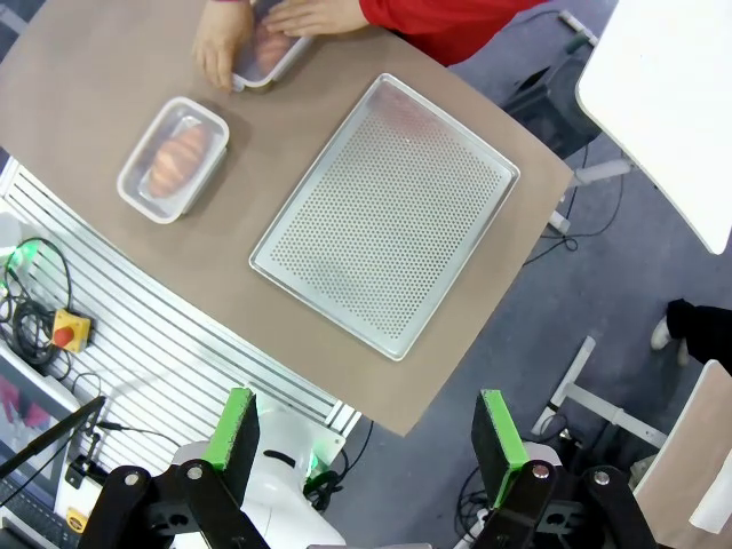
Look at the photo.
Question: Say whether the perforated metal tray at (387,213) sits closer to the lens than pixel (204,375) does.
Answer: yes

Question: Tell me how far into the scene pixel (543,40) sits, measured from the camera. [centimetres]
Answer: Pixel (543,40) sits about 161.8 centimetres away.

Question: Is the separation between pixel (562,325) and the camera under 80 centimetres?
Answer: no

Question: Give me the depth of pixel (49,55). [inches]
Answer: Approximately 23.0 inches.

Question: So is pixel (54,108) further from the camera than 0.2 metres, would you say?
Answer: yes

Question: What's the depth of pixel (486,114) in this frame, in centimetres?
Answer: Approximately 69.6 centimetres.

